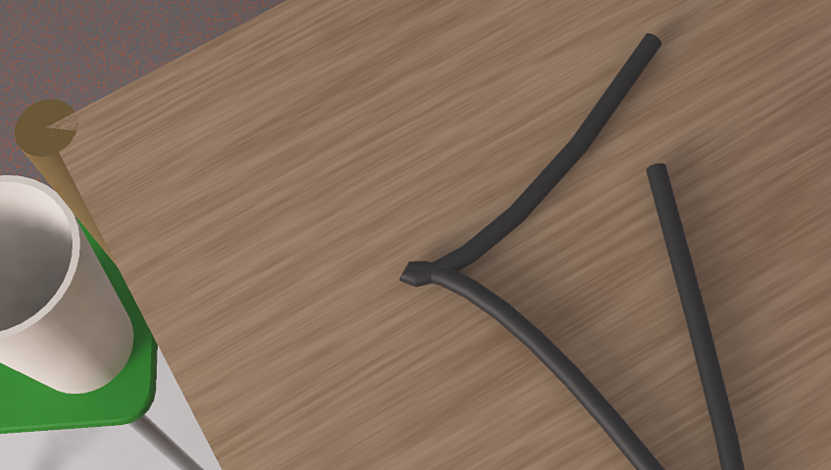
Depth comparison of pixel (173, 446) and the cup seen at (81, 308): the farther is pixel (173, 446).
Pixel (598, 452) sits 13 inches from the camera.
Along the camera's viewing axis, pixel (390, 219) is 14 inches out.
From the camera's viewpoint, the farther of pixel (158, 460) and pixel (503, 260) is pixel (158, 460).
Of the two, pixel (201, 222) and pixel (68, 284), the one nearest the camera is pixel (201, 222).
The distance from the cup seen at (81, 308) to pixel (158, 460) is 13 inches.
